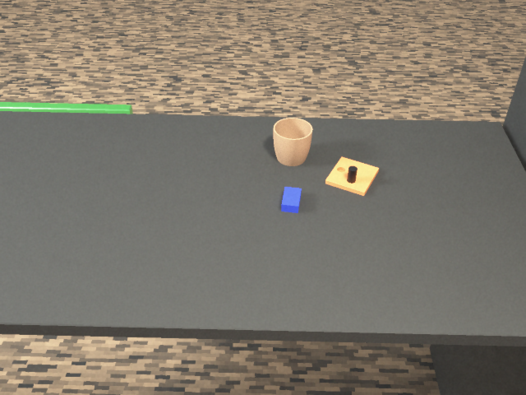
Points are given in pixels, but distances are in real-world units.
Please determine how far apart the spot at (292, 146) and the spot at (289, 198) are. 12.4cm.
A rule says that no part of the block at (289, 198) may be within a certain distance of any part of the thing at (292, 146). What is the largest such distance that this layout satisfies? 8.5cm.
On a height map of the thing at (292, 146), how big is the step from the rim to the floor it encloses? 7.2cm.
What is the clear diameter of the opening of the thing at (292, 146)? 7.6cm.
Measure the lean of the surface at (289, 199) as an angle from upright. 90°.
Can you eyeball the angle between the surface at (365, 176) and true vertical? 90°.
